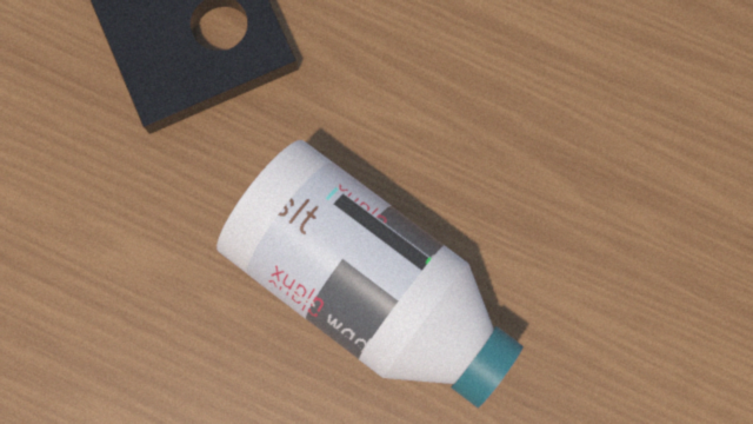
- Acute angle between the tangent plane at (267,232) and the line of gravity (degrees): 66
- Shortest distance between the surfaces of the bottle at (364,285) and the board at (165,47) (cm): 3.9
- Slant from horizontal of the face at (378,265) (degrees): 8
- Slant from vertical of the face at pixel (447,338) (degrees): 57
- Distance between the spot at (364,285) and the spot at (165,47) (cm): 14.3
